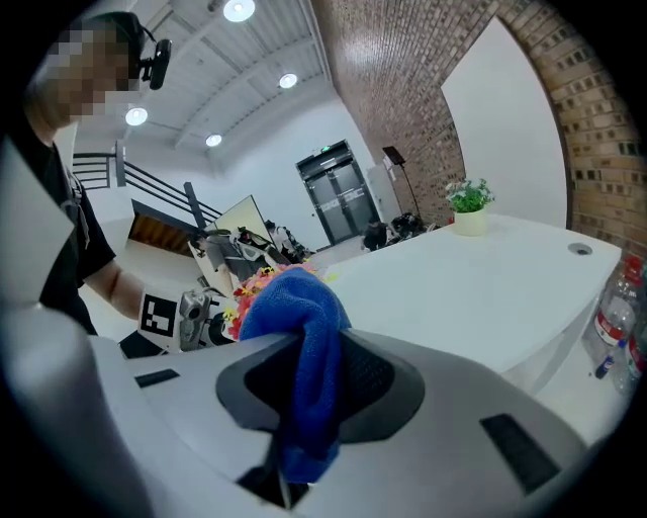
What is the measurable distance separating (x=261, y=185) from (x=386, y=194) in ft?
13.95

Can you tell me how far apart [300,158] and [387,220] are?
3.48 meters

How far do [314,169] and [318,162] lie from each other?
0.27 metres

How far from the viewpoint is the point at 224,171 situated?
16.467 ft

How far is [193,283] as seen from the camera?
3.27 m

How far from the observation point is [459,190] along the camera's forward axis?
0.38 m

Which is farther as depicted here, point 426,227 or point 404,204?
point 404,204

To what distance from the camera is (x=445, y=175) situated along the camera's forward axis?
4.811 ft

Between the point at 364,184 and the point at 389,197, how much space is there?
3.885ft

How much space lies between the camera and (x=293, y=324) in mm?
95

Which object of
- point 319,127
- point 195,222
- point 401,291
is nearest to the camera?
point 401,291

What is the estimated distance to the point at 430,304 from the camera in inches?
10.14

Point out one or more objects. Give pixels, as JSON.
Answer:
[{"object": "cloth", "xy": [318, 356]}]

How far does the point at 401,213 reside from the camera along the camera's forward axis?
384.2 cm

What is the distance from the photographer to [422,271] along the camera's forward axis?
368 millimetres

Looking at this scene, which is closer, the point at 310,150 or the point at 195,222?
the point at 195,222

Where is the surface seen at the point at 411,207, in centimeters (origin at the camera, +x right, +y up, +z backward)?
(191.5, 103.7, -297.8)

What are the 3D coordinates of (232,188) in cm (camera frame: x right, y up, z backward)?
(-361.0, 261.9, -517.1)
